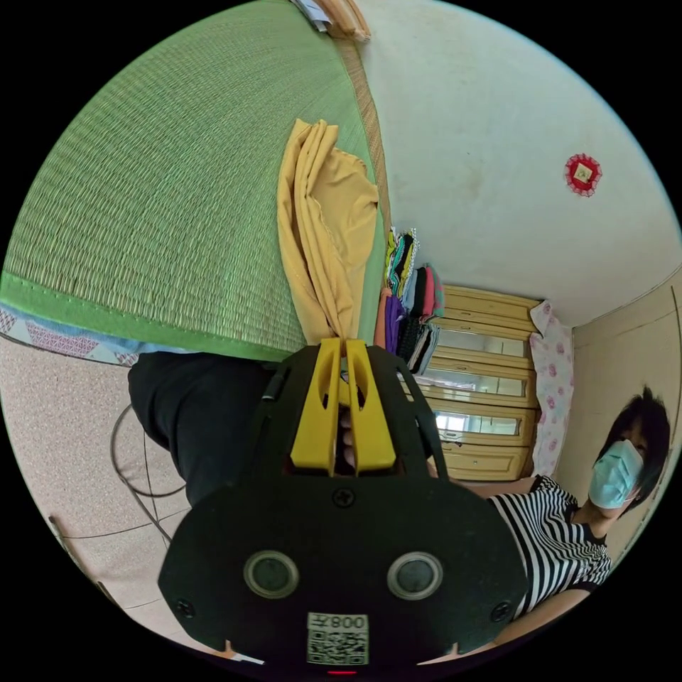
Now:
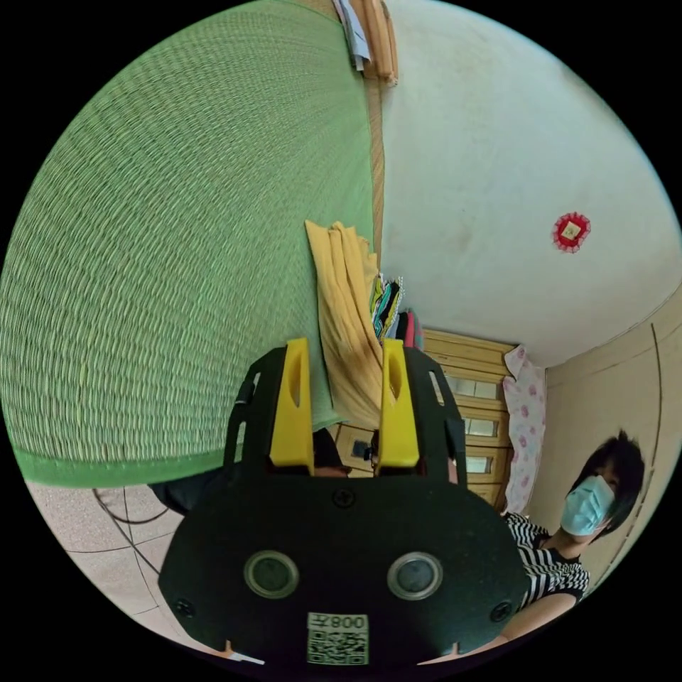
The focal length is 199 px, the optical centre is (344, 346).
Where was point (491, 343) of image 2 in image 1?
[516, 298]
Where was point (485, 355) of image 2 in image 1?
[510, 311]
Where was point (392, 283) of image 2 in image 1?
[405, 236]
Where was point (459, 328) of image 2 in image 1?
[482, 283]
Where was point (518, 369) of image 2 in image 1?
[544, 325]
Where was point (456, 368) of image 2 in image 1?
[481, 324]
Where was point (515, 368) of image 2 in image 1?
[541, 324]
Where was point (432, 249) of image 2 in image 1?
[443, 197]
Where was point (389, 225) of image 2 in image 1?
[394, 175]
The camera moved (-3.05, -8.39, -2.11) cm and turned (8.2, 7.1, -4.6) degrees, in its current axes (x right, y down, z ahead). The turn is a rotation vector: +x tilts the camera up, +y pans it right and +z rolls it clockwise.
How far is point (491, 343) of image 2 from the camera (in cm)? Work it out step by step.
Match in image 1: (516, 298)
Lens distortion: too large to triangulate
Depth ≈ 187.1 cm
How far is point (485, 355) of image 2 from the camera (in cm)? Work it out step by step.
Match in image 1: (510, 311)
Lens distortion: too large to triangulate
Depth ≈ 185.1 cm
